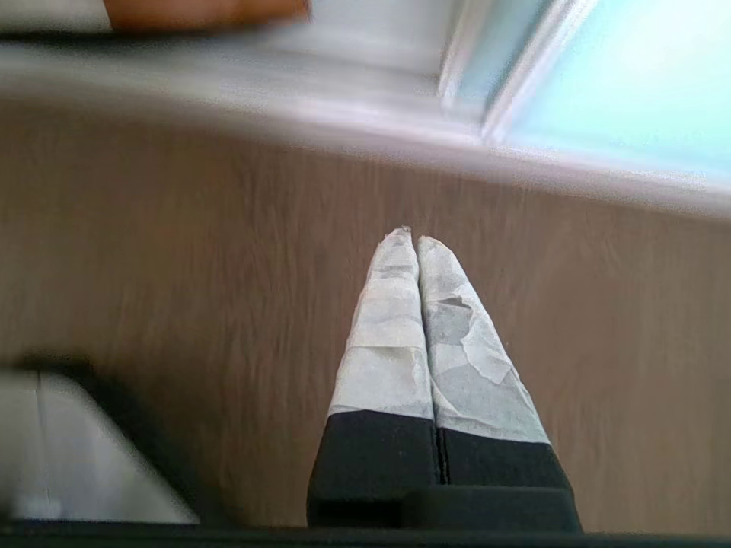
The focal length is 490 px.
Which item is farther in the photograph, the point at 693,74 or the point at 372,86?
the point at 372,86

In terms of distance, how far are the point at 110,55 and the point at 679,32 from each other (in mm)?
594

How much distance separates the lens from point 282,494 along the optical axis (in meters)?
0.59

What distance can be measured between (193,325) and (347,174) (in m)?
0.28

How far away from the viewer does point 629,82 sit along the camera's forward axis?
0.43m

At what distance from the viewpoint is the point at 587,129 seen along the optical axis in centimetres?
52.6

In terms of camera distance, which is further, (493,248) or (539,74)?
(493,248)

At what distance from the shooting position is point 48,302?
61.0cm

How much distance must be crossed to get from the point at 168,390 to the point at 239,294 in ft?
0.48

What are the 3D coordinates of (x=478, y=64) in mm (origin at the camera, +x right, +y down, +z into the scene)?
(115, -212, 496)

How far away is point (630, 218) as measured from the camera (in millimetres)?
660

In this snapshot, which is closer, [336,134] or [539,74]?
[539,74]

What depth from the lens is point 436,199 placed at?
0.65m

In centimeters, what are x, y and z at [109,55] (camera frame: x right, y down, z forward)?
(-30.9, -26.3, 59.1)

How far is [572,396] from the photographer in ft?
2.05

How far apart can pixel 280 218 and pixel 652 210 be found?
0.50 metres

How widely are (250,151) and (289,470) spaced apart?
0.41 meters

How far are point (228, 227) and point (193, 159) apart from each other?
0.10 meters

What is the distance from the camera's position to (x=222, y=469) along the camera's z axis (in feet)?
1.94

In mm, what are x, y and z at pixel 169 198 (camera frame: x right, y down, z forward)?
(-254, -98, 637)

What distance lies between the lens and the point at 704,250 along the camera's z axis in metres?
0.66
